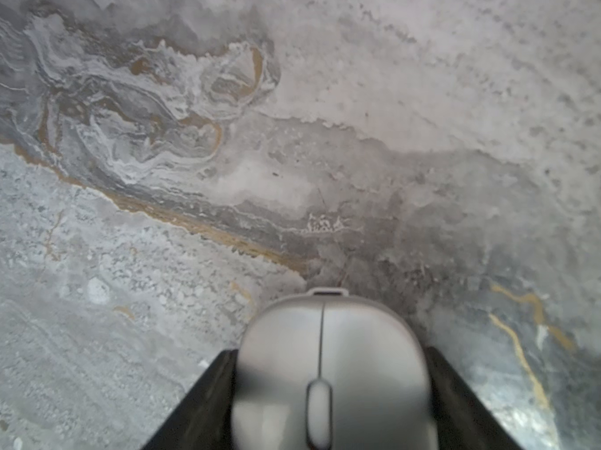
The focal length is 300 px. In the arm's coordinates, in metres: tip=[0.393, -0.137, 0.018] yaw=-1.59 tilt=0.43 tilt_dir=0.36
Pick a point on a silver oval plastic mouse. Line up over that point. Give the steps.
Silver oval plastic mouse: at (331, 367)
Spot straight below the gripper: (329, 358)
Offset right in the picture ≈ 0.004 m
Offset up in the picture ≈ 0.009 m (measured in the arm's xy plane; from this camera angle, the point appears below the landing spot)
Picture right, in the arm's axes = (cos(yaw), sin(yaw)) = (cos(-1.59), sin(-1.59)) = (-0.019, -1.000)
Picture up, in the arm's axes = (-sin(yaw), cos(yaw)) = (1.000, -0.019)
Move = offset right * picture right + offset up * picture up = 0.004 * (-0.019, -1.000) + 0.009 * (1.000, -0.019) = (0.009, -0.004) m
Goal = tip + move = (0.393, -0.137) + (0.009, -0.004) = (0.402, -0.141) m
Distance to move = sqrt(0.009^2 + (-0.004)^2) = 0.010 m
Lined up already (within 0.02 m)? 0.010 < 0.02, so yes
